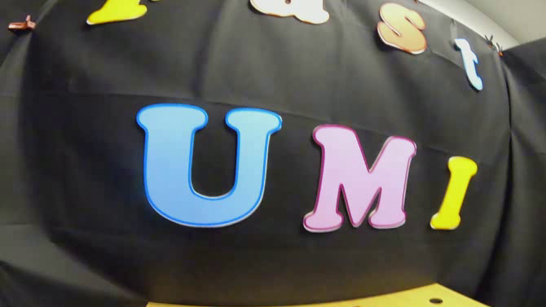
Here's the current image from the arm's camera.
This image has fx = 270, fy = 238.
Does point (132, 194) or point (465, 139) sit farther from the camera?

point (465, 139)

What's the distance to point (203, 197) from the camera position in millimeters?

577

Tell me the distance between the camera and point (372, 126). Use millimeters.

671

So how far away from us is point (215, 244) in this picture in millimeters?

606

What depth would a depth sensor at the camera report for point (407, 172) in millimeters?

696

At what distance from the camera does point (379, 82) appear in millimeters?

683

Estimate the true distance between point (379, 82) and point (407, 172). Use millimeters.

308

